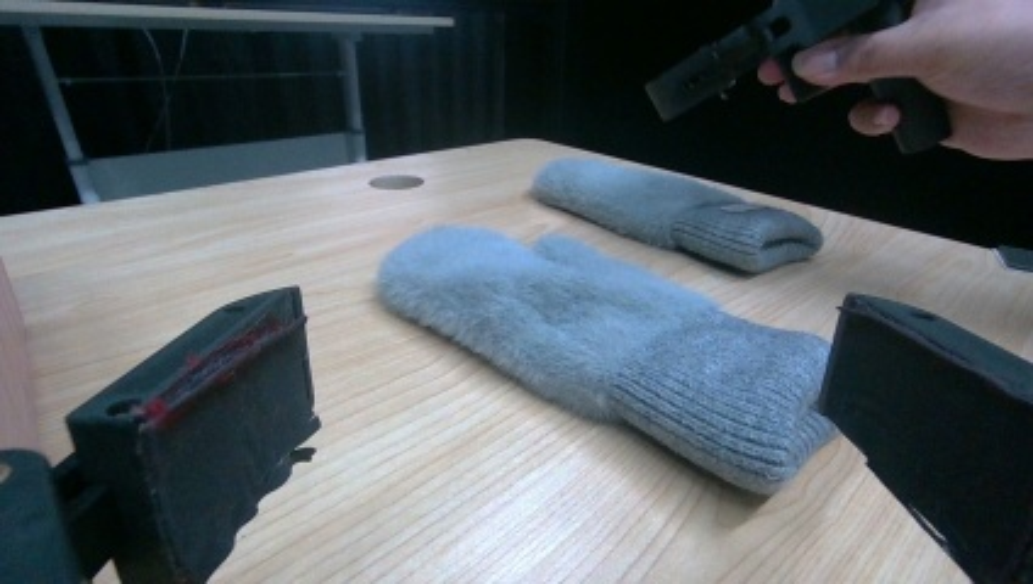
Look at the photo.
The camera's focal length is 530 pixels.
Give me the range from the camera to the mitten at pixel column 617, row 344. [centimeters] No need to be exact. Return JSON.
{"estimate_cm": 21}

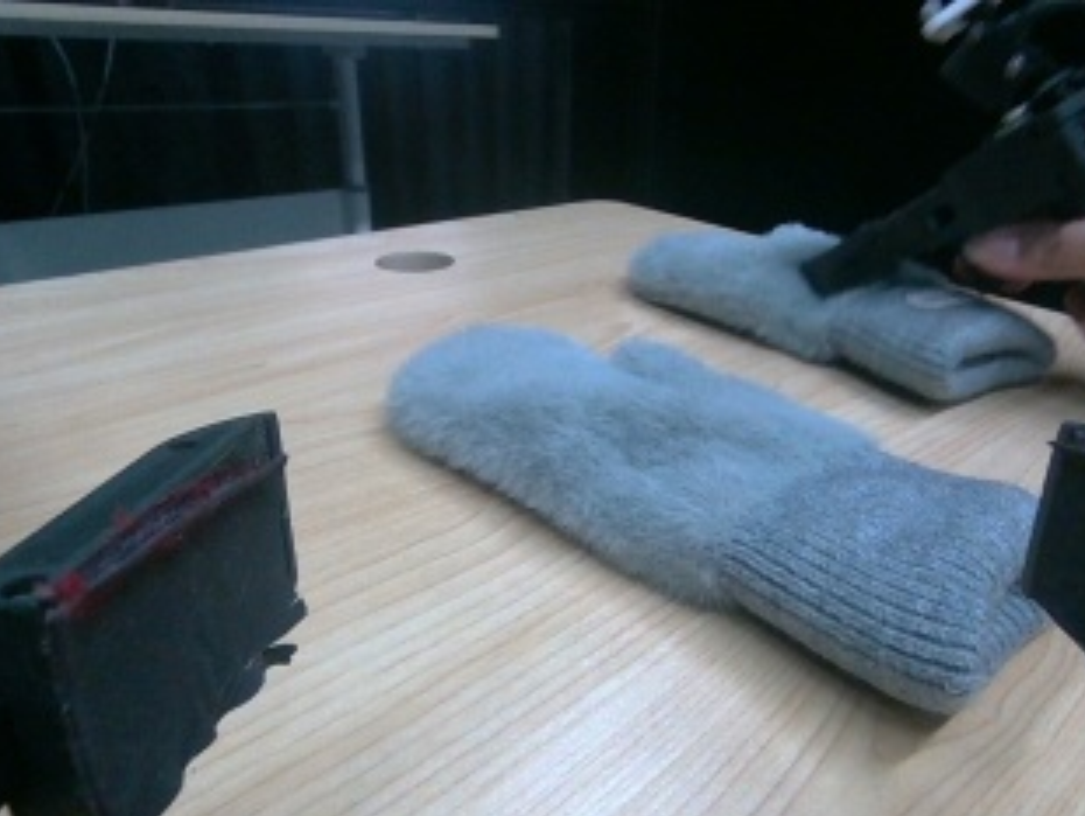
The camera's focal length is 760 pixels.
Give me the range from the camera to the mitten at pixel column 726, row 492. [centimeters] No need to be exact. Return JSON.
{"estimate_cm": 21}

